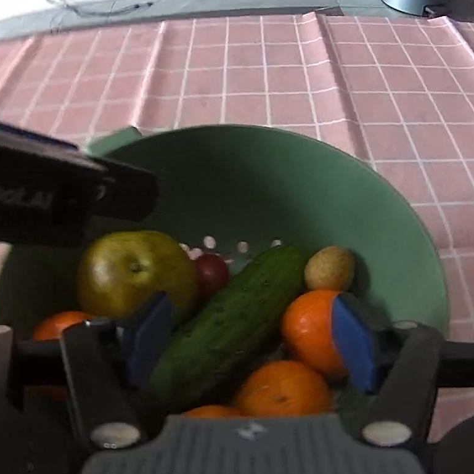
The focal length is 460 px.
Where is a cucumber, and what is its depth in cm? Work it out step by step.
Position in the image: (229, 326)
Endpoints: (204, 304), (258, 358)
Size in pixels = √((258 - 204)² + (358 - 304)²) = 76 px
Physical size ≈ 3.8 cm
Depth = focal length × physical size / size in pixels = 460 × 3.8 / 76 = 23.0 cm
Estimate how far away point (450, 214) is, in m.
0.30
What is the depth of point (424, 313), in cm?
18.2
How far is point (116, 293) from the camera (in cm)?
19.8
